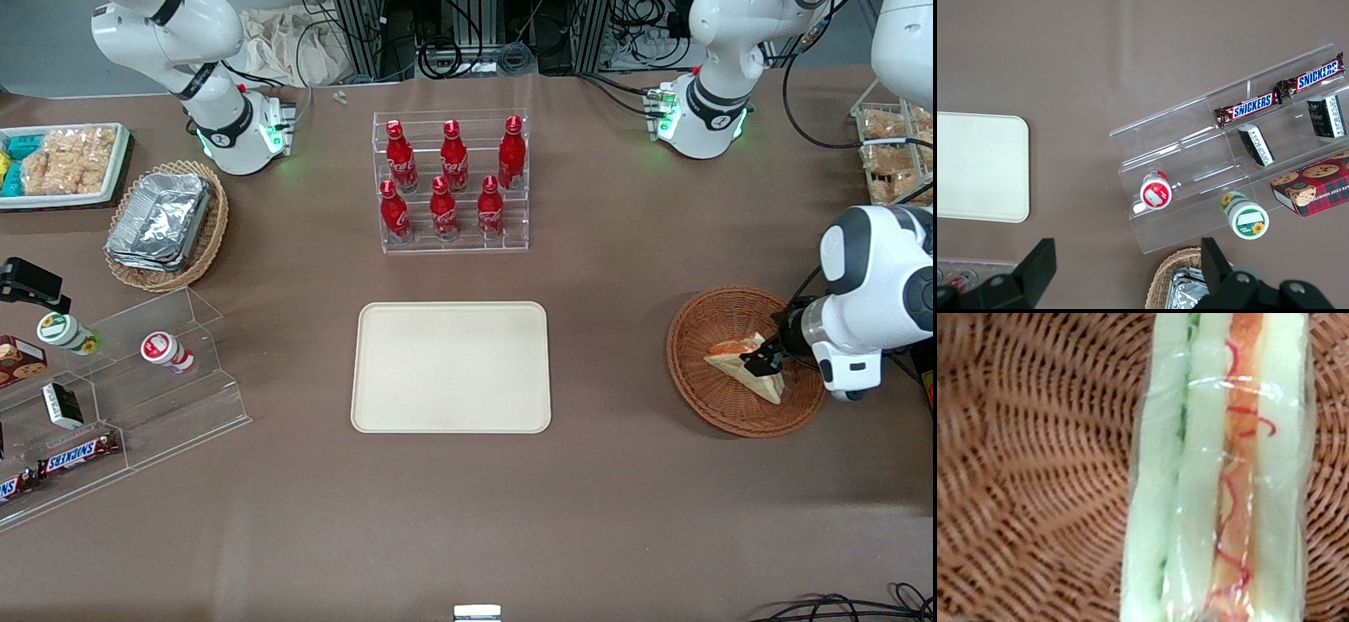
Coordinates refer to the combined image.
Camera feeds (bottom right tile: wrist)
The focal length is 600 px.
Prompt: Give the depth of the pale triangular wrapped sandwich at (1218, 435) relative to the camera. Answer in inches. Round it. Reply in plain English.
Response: Relative to the camera, the pale triangular wrapped sandwich at (1218, 435) sits at a depth of 7 inches.

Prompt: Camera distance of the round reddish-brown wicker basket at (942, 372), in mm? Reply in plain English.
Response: The round reddish-brown wicker basket at (942, 372) is at a depth of 270 millimetres.

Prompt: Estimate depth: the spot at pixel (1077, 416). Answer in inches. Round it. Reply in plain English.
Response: The depth of the spot at pixel (1077, 416) is 11 inches.

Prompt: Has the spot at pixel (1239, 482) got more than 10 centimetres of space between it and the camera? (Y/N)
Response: Y.

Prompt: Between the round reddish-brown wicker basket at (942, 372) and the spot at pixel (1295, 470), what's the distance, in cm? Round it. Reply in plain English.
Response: distance from the round reddish-brown wicker basket at (942, 372) to the spot at pixel (1295, 470) is roughly 17 centimetres

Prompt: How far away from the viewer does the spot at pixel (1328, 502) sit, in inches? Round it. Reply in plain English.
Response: In camera coordinates, the spot at pixel (1328, 502) has a depth of 10 inches.

